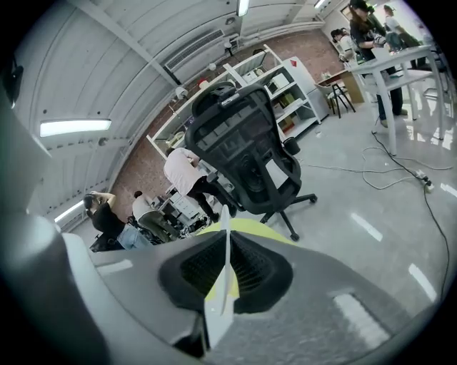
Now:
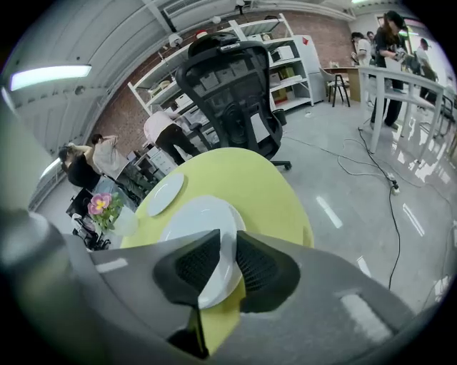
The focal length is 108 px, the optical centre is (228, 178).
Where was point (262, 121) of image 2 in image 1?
[277, 165]
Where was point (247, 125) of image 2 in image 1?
[263, 174]
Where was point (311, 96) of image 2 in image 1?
[316, 115]
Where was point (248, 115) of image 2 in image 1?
[263, 163]
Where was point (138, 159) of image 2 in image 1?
[162, 204]
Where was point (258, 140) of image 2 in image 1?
[277, 186]
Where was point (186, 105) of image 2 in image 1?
hidden
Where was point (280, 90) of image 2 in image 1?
[286, 119]
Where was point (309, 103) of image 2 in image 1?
[316, 122]
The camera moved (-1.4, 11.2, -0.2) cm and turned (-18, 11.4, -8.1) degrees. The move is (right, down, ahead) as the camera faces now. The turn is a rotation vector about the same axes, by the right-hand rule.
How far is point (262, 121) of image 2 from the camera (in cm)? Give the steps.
In image 1: (277, 165)
Lens distortion: too large to triangulate
Depth by eye: about 56.5 cm
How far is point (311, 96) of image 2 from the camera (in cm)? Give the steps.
In image 1: (316, 115)
Lens distortion: too large to triangulate
Depth by eye: about 154.4 cm
